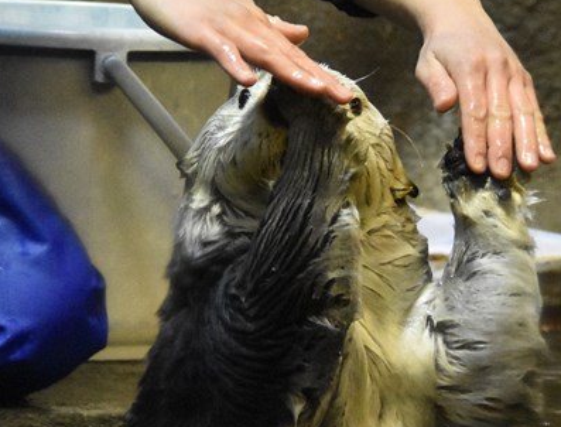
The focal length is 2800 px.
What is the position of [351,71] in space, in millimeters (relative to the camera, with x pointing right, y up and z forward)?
(287, 577, 11369)

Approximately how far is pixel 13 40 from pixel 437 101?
1918 mm

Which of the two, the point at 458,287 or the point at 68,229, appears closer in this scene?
the point at 458,287

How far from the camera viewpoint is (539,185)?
11.5 meters

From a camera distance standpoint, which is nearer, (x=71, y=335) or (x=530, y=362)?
(x=530, y=362)

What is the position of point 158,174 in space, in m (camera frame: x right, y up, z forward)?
(-0.27, 0.09, 6.17)

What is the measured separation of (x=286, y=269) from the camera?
12.9ft

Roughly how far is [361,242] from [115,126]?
1978mm

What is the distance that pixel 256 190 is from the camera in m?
4.22

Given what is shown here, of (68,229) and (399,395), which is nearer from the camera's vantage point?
(399,395)

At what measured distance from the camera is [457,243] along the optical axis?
4300 millimetres

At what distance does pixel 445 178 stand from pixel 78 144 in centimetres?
190

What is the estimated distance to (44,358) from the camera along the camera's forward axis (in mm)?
5215

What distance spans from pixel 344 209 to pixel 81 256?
1.52 m

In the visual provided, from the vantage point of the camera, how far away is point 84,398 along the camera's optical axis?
5.56 m

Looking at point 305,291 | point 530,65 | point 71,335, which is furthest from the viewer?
point 530,65

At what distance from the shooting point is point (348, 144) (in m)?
4.00

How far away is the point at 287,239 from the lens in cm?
394

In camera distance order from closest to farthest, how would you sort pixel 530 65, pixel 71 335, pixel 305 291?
pixel 305 291, pixel 71 335, pixel 530 65

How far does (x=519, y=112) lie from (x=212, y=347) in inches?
22.3

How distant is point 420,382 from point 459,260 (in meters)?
0.21

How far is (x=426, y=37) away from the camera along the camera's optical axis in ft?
14.2

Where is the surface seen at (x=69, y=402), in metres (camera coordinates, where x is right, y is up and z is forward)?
(-0.41, -0.37, 5.47)
